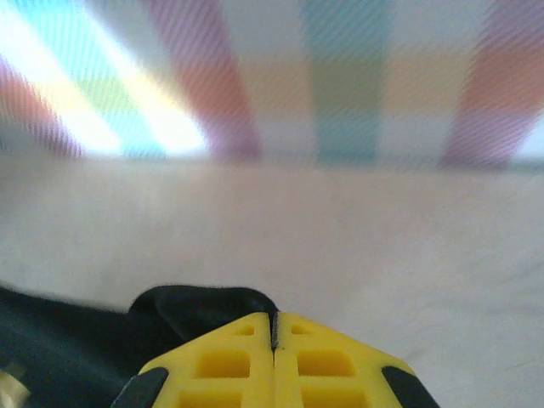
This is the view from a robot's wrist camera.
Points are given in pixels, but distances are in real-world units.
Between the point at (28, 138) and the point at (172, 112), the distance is 337 millimeters.
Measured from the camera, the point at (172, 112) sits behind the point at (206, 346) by 425 millimeters.
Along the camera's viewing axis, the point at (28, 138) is 627 millimeters out.
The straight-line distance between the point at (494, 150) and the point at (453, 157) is 48 millimeters.
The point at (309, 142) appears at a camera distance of 490 millimeters.
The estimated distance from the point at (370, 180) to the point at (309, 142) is 103 millimeters.
